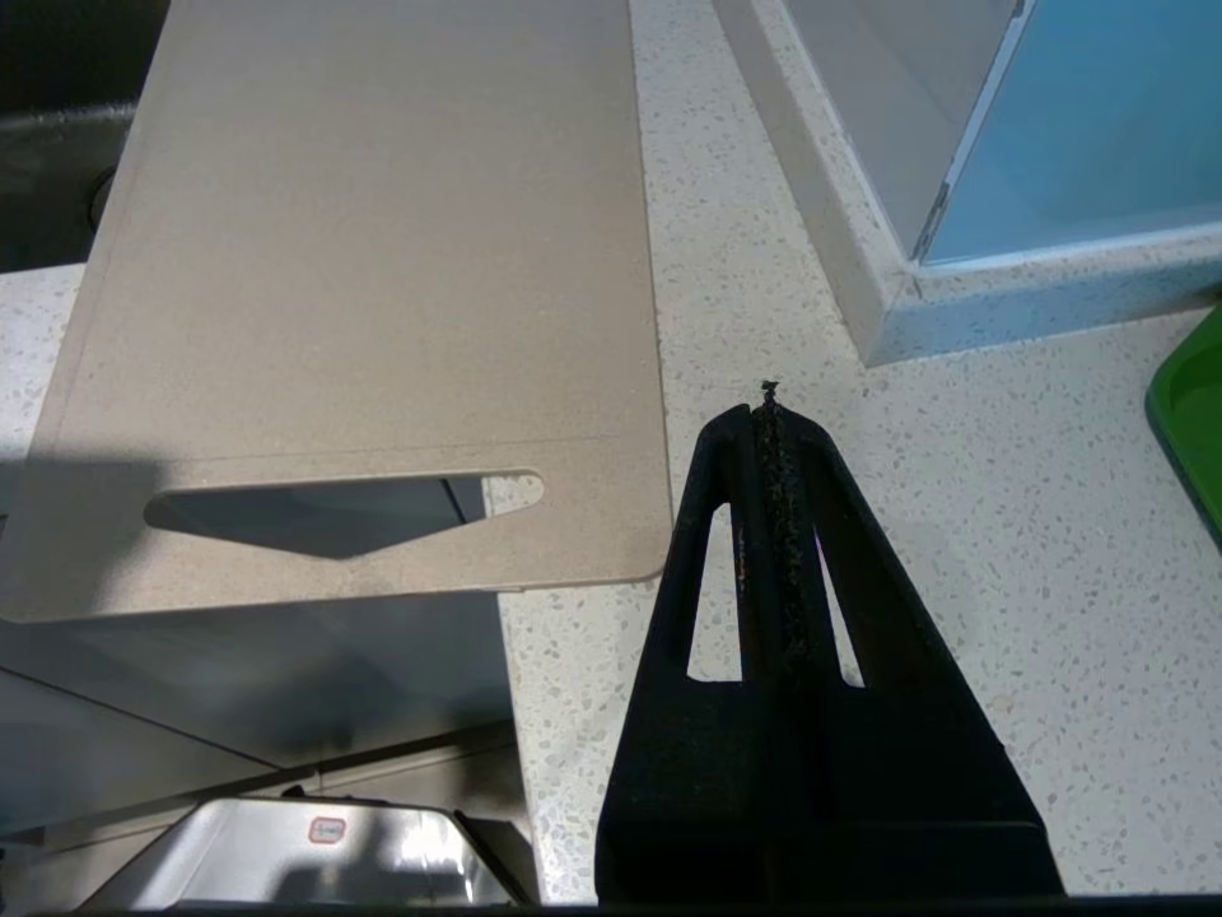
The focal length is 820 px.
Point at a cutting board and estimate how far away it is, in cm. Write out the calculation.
Pixel: (374, 255)
Edges: (72, 313), (651, 275)
Span in pixels = sqrt((651 - 72)^2 + (313 - 275)^2) = 580 px
Actual span ≈ 26.0 cm
Depth = focal length * actual span / span in pixels = 820 * 26.0 / 580 = 36.8 cm
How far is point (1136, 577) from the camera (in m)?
0.32
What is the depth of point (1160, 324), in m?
0.38
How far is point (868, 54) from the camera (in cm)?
33.5
